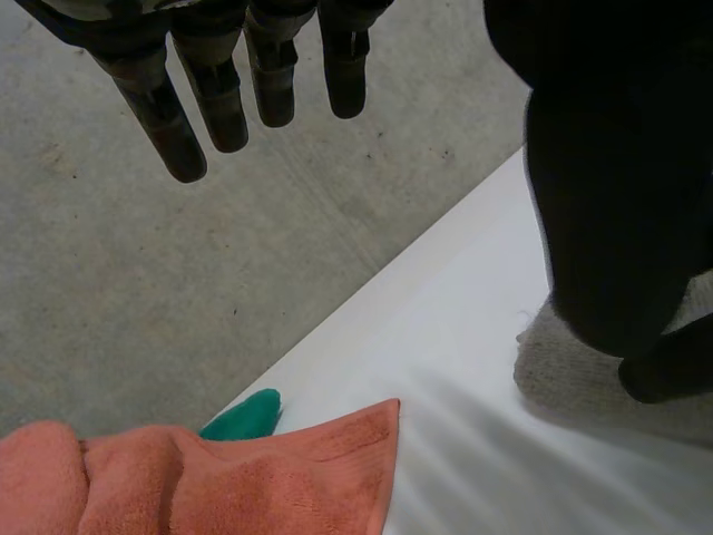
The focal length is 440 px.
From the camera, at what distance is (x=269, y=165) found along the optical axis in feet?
2.11

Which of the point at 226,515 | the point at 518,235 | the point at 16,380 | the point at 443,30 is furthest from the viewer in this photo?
the point at 443,30

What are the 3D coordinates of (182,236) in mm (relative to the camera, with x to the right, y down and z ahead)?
(-248, -49, 617)

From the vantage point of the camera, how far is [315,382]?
0.50 metres

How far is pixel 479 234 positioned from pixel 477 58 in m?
0.36

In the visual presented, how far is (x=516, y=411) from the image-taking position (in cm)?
26.8

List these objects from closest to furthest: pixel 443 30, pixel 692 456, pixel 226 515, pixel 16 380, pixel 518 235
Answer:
pixel 692 456, pixel 226 515, pixel 518 235, pixel 16 380, pixel 443 30

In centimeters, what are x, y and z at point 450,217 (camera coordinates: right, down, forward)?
(14.6, -8.4, 68.6)

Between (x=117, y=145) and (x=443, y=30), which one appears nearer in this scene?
(x=117, y=145)

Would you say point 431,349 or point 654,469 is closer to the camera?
point 654,469

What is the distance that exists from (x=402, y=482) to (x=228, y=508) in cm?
11.5

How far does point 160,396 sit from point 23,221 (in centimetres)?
29.4

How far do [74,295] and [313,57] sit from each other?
476 millimetres

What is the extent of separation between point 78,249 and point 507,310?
54.7 centimetres

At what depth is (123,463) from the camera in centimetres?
31.0

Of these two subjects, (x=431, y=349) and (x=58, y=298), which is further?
(x=58, y=298)

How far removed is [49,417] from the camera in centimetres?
58.9

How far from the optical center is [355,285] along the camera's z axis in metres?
0.70

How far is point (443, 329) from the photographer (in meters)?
0.41

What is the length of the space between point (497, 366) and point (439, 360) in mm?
63

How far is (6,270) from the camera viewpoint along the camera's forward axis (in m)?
0.56

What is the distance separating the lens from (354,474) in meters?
0.31

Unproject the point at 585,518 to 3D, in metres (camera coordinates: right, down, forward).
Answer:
(0.101, 0.109, 0.191)
